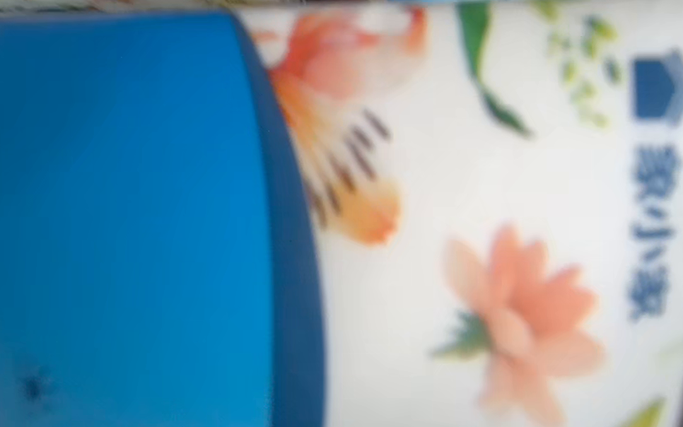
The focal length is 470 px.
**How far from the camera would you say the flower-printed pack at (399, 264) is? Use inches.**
1.8

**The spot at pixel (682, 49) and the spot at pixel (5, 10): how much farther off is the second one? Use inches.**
5.5

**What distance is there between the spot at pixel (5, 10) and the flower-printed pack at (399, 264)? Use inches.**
8.2

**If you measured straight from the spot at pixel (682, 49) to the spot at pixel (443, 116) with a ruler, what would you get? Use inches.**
0.9

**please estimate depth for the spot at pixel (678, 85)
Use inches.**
1.7

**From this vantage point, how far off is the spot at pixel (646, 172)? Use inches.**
1.8

